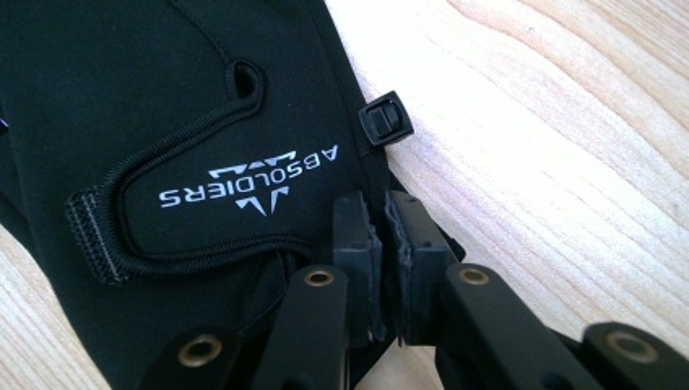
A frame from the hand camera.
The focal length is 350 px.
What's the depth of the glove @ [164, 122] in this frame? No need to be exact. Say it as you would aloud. nine centimetres
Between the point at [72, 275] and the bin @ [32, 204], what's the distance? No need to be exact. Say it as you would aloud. not found
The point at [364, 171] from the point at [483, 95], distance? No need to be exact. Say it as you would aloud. six centimetres
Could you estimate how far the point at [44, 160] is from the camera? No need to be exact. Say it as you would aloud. nine centimetres
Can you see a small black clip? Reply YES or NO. YES
